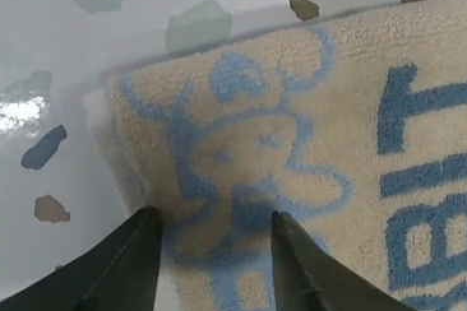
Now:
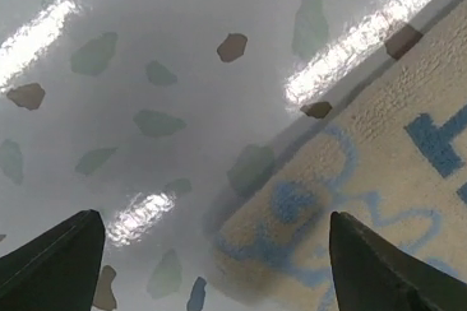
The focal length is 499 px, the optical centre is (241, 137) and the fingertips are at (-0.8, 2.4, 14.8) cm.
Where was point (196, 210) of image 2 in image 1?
[106, 39]
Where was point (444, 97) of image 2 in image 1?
[442, 59]
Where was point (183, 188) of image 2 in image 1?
[108, 3]
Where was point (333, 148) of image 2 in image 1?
[313, 47]
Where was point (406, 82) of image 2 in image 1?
[418, 22]
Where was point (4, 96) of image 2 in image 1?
out of view
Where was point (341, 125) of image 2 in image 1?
[330, 29]
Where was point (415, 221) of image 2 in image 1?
[327, 184]
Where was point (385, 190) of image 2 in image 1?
[323, 129]
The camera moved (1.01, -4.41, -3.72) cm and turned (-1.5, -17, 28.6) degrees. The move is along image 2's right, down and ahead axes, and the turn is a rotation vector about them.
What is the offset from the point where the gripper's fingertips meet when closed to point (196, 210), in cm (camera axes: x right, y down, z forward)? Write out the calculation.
Same point in image 1: (106, 39)
Lens distortion: small
Corrected for the turn = (106, 39) rotated by (1.5, 17, -28.6) degrees = (219, 69)
Shift in y = 69 - 210 = -141 px
Pixels from centre = 69 - 137 = -68 px
Depth = (focal length · move down - pixels from centre · move ahead) / shift = (499 · (-4.41) - (-68) · (-3.72)) / (-141) = (-2200.59 - 252.96) / (-141) = -2453.55 / (-141) = 17.4 cm
Right of the camera = (x - centre x) · depth / focal length = (196 - 241) · 17.4 / 499 = -1.6 cm
Down from the camera = (y - centre y) · depth / focal length = (210 - 137) · 17.4 / 499 = 2.5 cm
Offset = (right, down, depth) - fingertips = (-1.6, 2.5, 17.4) - (-0.8, 2.4, 14.8) = (-0.8, 0.1, 2.6) cm
Between the fingers? no
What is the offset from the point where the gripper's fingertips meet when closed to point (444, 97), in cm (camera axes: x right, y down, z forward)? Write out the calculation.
Same point in image 1: (442, 59)
Lens distortion: small
Corrected for the turn = (442, 59) rotated by (1.5, 17, -28.6) degrees = (556, -111)
Shift in y = -111 - 97 = -208 px
Pixels from centre = -111 - 137 = -248 px
Depth = (focal length · move down - pixels from centre · move ahead) / shift = (499 · (-4.41) - (-248) · (-3.72)) / (-208) = (-2200.59 - 922.56) / (-208) = -3123.15 / (-208) = 15.0 cm
Right of the camera = (x - centre x) · depth / focal length = (444 - 241) · 15.0 / 499 = 6.1 cm
Down from the camera = (y - centre y) · depth / focal length = (97 - 137) · 15.0 / 499 = -1.2 cm
Offset = (right, down, depth) - fingertips = (6.1, -1.2, 15.0) - (-0.8, 2.4, 14.8) = (6.9, -3.6, 0.2) cm
Between the fingers? no
